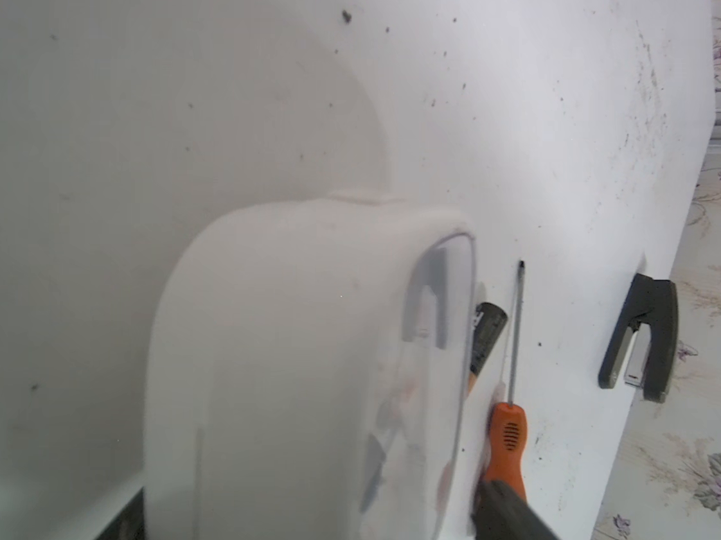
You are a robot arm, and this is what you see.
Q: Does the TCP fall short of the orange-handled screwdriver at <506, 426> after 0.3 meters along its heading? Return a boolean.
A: False
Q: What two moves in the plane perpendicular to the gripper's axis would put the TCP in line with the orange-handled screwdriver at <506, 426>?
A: 0.100 meters to the right, 0.094 meters down
